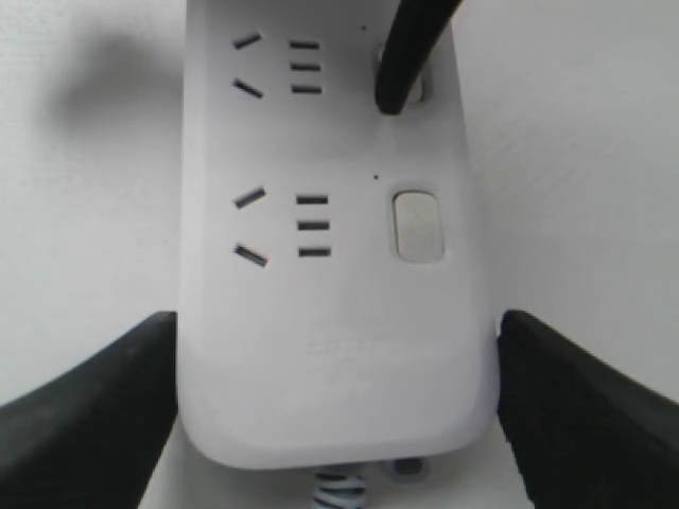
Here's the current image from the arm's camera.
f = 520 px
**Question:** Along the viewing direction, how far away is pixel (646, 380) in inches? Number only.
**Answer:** 6.0

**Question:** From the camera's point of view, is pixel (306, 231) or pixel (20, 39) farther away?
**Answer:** pixel (20, 39)

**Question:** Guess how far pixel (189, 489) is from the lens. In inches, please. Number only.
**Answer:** 5.0

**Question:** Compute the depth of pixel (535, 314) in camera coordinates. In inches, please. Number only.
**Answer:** 6.0

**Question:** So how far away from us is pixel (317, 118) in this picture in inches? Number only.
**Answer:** 5.1

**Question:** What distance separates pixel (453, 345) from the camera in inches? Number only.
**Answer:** 4.6

